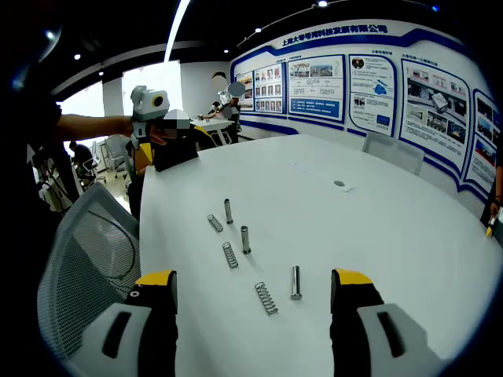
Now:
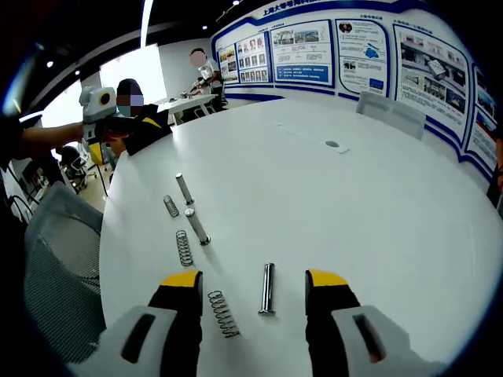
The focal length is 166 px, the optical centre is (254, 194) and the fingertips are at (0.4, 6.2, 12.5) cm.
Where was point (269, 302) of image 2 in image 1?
[298, 291]
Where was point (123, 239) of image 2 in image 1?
[163, 245]
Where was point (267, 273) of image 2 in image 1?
[294, 272]
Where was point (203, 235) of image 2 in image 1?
[247, 246]
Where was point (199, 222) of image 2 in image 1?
[247, 237]
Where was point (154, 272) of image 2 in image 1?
[199, 273]
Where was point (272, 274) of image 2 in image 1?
[298, 272]
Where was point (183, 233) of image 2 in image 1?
[228, 244]
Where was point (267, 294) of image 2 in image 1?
[296, 285]
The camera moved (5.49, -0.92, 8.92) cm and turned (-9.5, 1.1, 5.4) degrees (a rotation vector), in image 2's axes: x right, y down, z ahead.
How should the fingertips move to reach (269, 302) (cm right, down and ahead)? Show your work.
In image 1: (298, 291)
Lens distortion: large, but it mostly cancels out here
Without the rotation = (298, 291) rotated by (9.5, -1.1, -5.4) degrees = (298, 253)
Parallax in y = 253 - 302 = -49 px
Pixels from centre = 253 - 194 = 59 px
Depth = (focal length * move down - pixels from centre * move ahead) / parallax = (166 * (-0.92) - 59 * 8.92) / (-49) = (-152.72 - 526.28) / (-49) = -679 / (-49) = 13.9 cm
Right of the camera: about 1.5 cm
Down from the camera: about 10.8 cm
From the fingertips = (right, down, depth) - fingertips = (1.5, 10.8, 13.9) - (0.4, 6.2, 12.5) = (1.1, 4.6, 1.4) cm
Between the fingers? no
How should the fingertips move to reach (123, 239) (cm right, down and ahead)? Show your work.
In image 1: (163, 245)
Lens distortion: too large to triangulate
Depth: about 21.7 cm
Right of the camera: about -23.0 cm
Down from the camera: about 8.0 cm
From the fingertips = (right, down, depth) - fingertips = (-23.0, 8.0, 21.7) - (0.4, 6.2, 12.5) = (-23.4, 1.8, 9.2) cm
Between the fingers? no
